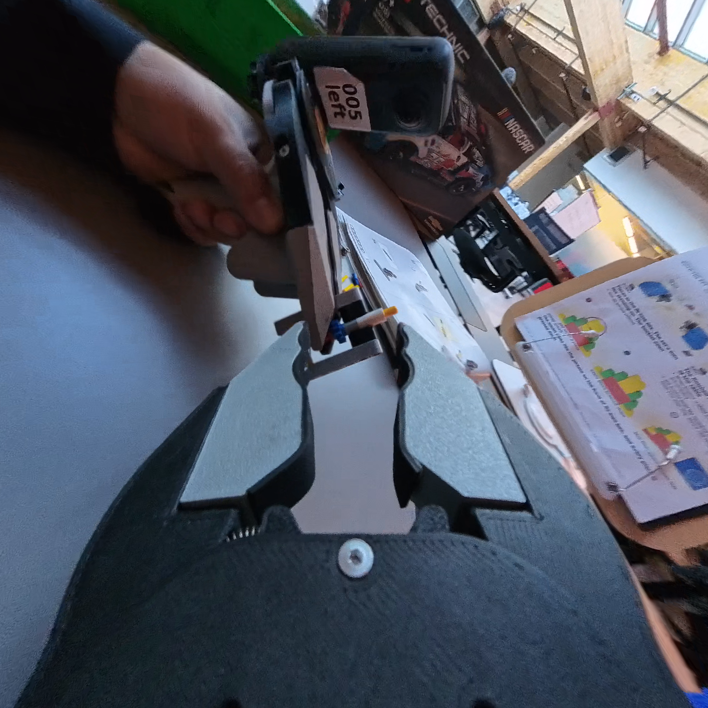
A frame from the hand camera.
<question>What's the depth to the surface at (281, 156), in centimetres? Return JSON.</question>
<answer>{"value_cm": 14.5}</answer>
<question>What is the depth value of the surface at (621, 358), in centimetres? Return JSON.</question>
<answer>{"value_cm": 39.4}</answer>
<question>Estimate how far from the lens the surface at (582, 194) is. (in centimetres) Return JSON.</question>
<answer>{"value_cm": 345.7}</answer>
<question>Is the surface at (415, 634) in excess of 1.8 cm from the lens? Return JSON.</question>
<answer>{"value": true}</answer>
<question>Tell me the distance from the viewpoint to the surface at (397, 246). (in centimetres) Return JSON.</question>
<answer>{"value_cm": 50.2}</answer>
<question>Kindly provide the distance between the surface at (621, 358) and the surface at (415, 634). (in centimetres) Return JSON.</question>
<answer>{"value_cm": 49.5}</answer>
